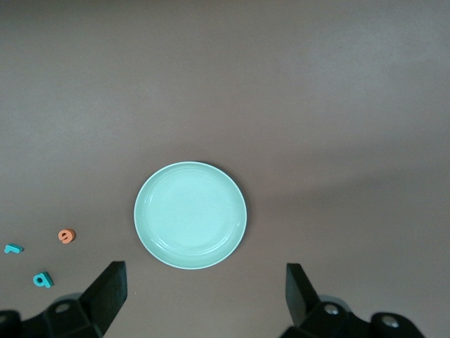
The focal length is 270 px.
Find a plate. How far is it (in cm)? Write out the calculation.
Location: (191, 210)
Edges: (134, 215), (246, 215)
Size in pixels = 246 - 134 = 112 px
Physical size ≈ 19.7 cm
Depth = focal length × physical size / size in pixels = 270 × 19.7 / 112 = 47.5 cm
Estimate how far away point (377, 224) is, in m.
0.511
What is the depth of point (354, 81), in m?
0.465
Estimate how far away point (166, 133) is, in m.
0.475
